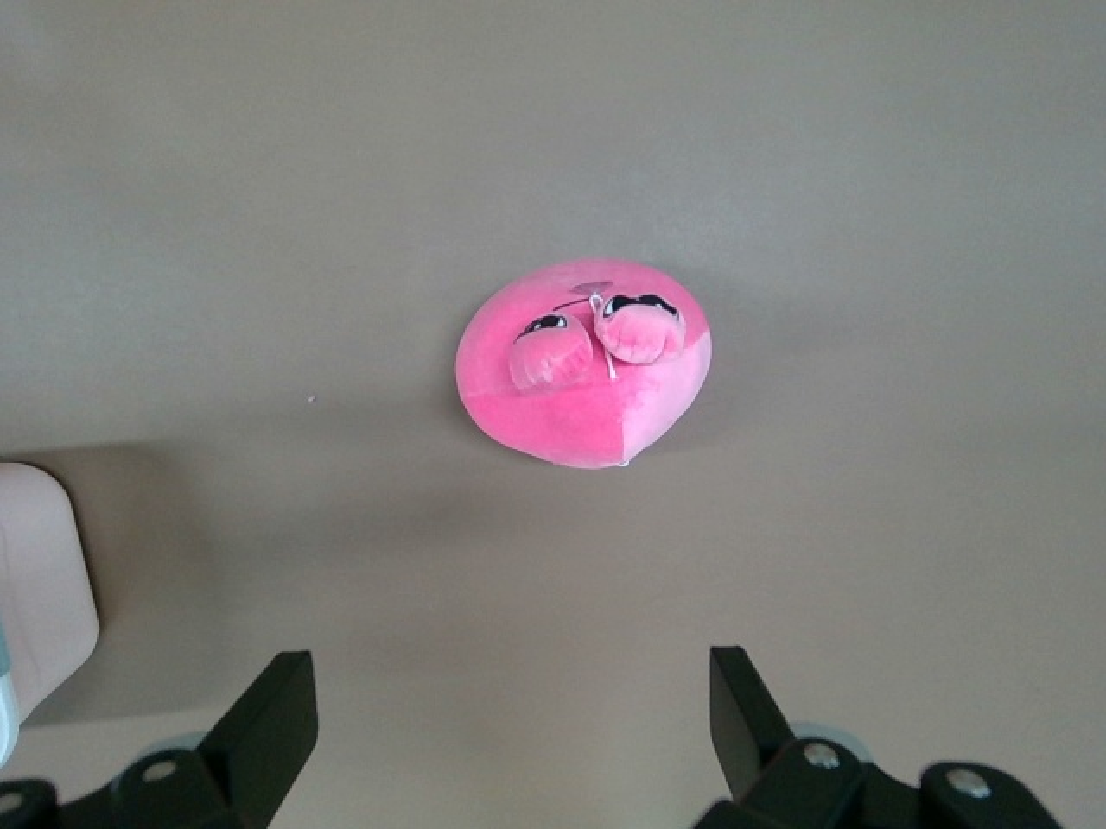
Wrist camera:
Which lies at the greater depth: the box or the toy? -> the box
